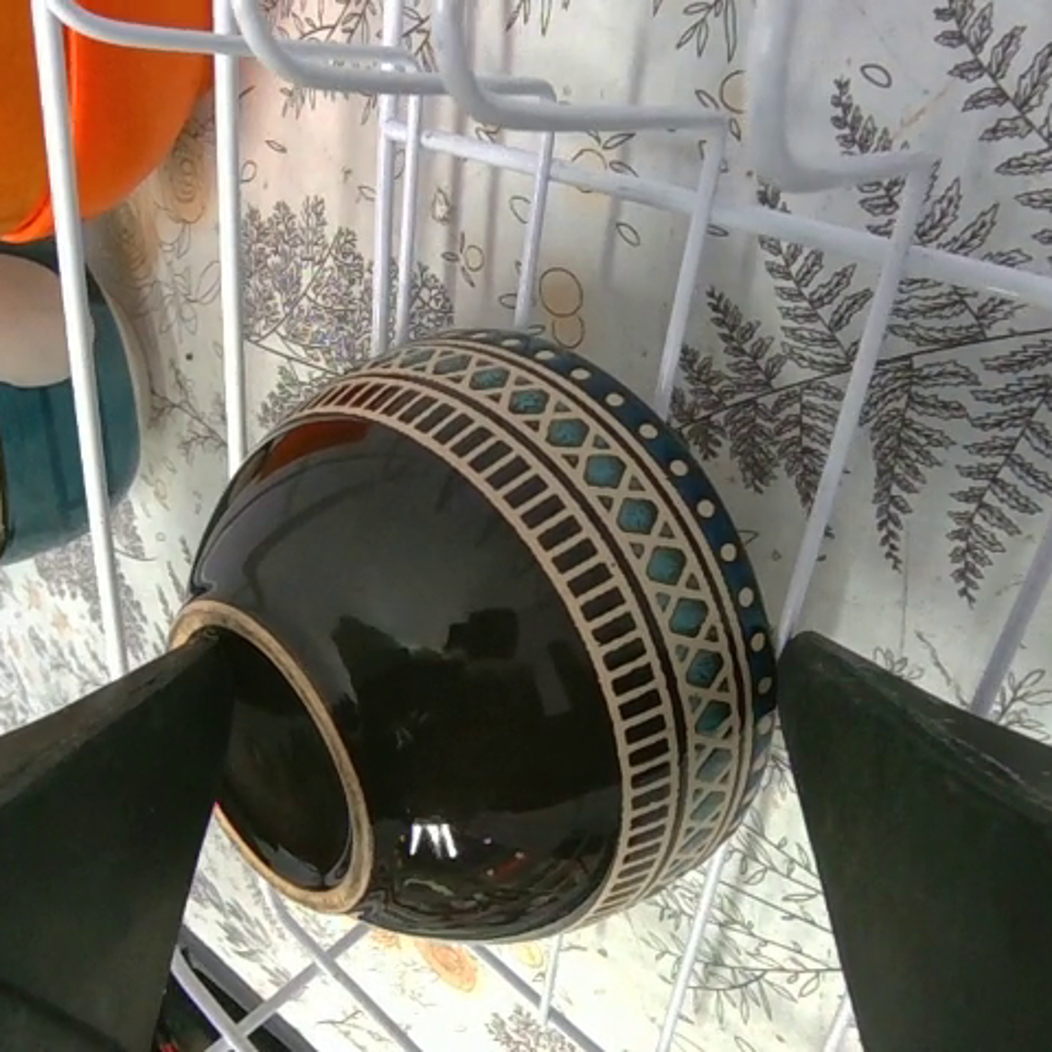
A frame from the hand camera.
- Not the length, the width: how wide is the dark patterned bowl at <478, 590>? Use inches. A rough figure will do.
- 3 in, roughly.
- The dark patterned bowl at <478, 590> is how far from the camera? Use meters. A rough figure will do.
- Somewhere near 0.12 m.
